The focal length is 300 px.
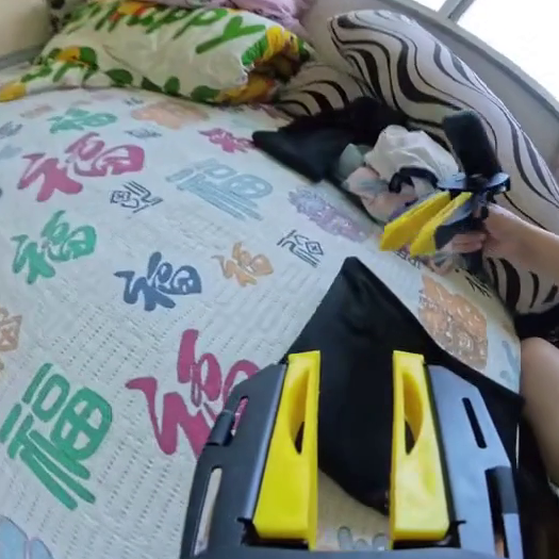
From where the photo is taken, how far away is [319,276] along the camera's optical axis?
39.9cm

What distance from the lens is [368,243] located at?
0.508m

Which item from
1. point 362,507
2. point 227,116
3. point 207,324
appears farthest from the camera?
point 227,116

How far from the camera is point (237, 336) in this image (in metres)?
0.295

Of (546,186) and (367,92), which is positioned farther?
(367,92)

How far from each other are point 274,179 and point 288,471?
53.6 centimetres

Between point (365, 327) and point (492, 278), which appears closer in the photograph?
point (365, 327)

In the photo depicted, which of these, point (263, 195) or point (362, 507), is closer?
point (362, 507)

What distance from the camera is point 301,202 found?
52.0 centimetres

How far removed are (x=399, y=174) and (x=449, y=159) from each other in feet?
0.413

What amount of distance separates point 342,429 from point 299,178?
1.577ft

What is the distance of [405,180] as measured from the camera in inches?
21.14

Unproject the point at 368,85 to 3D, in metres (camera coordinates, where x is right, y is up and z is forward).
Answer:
(0.206, 0.540, 0.721)

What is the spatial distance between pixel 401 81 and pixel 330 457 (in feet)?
2.614

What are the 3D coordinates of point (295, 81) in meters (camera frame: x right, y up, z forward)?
(0.015, 0.642, 0.884)

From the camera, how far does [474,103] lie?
0.552 metres

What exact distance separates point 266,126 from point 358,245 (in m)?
0.484

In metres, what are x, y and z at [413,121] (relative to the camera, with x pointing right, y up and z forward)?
(0.291, 0.392, 0.629)

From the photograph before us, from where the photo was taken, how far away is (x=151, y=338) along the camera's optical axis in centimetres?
26.6

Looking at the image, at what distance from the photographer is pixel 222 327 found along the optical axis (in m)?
0.297

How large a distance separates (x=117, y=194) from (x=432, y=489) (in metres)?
0.460

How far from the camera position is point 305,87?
86.1 cm

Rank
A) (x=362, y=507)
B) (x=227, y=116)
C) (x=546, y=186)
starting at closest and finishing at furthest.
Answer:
1. (x=362, y=507)
2. (x=546, y=186)
3. (x=227, y=116)
